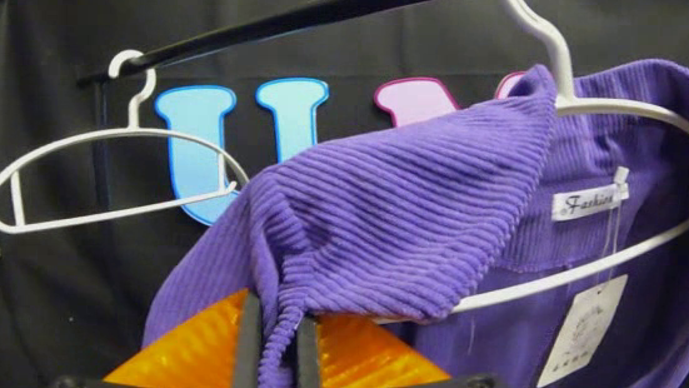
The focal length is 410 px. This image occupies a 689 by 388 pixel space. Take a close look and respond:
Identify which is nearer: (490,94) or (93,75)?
(93,75)

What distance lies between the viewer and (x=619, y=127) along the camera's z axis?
0.182 metres

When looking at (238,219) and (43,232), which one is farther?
(43,232)

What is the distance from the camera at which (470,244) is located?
0.126 metres

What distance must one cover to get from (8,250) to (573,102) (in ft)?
3.550

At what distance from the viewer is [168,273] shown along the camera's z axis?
0.724 metres

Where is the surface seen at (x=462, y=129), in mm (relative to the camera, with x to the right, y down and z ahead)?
(43, -24, 138)

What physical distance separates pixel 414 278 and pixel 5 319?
1.122 meters

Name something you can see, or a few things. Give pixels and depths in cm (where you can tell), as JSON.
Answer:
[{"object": "black rail", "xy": [353, 1], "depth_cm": 20.1}, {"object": "white hanger", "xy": [578, 108]}]

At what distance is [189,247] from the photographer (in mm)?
711

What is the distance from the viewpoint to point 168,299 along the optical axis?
14.2cm

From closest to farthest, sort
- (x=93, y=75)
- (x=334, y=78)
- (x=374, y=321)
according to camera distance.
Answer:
1. (x=374, y=321)
2. (x=93, y=75)
3. (x=334, y=78)

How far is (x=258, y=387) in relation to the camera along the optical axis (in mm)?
90

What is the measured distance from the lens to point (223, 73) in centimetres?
64.7

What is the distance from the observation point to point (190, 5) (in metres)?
0.624

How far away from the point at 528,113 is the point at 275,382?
0.135 metres

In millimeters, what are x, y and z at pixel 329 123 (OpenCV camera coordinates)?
(-25, -134, 664)
